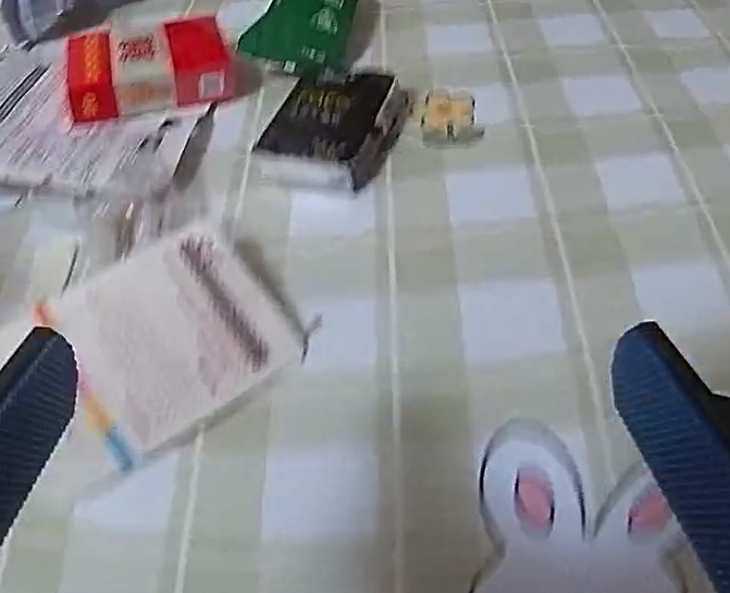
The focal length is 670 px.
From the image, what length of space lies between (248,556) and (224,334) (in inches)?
3.10

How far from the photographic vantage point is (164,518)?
204 mm

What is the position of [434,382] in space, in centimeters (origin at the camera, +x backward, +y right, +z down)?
(-22.5, 2.3, 2.9)

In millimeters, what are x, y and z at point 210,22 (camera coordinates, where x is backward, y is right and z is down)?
(-342, -87, -150)

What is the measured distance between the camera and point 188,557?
0.196 metres

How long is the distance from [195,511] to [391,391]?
76 millimetres

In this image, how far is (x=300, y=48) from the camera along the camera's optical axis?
32.9 cm

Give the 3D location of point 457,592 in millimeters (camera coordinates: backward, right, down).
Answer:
(-181, 27, 88)

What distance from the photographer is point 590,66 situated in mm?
318

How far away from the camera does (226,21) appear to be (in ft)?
1.294

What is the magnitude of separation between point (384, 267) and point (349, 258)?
1.5 cm

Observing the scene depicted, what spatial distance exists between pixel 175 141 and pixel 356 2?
0.134 meters

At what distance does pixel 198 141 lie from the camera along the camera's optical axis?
1.051 ft

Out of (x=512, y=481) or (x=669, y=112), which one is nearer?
(x=512, y=481)

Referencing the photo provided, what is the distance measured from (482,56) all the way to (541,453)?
0.722 ft

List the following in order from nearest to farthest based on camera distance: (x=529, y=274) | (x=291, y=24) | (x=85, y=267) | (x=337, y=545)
(x=337, y=545), (x=529, y=274), (x=85, y=267), (x=291, y=24)

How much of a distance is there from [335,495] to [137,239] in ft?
0.460

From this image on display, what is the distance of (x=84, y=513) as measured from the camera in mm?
207

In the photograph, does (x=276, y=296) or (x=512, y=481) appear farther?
(x=276, y=296)

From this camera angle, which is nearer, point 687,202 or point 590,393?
point 590,393

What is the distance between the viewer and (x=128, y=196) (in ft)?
0.933

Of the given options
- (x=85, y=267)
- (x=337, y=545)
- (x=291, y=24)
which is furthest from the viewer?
(x=291, y=24)

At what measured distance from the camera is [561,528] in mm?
188
